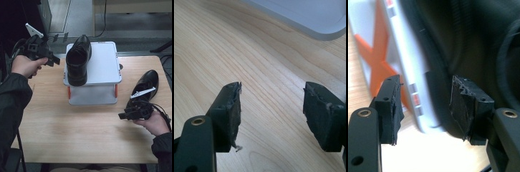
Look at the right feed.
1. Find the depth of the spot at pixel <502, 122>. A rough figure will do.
Maybe 3in.
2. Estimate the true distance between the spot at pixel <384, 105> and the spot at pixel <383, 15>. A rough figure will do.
Somewhere around 5in.
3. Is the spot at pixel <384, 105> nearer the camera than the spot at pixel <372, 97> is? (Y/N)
Y.
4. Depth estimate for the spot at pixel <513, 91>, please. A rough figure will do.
Estimated at 6in.
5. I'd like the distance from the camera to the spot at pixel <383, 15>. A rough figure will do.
The depth is 6in.
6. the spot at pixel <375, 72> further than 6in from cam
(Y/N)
Y.
